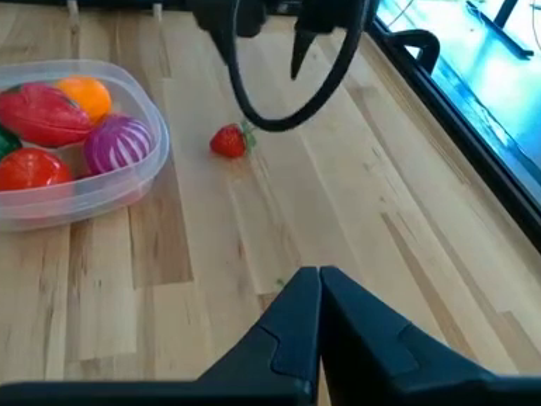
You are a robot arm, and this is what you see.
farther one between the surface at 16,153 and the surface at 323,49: The surface at 323,49.
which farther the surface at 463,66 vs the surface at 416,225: The surface at 463,66.
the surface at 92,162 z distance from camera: 360 millimeters.
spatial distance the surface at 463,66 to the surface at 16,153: 3116 millimeters.
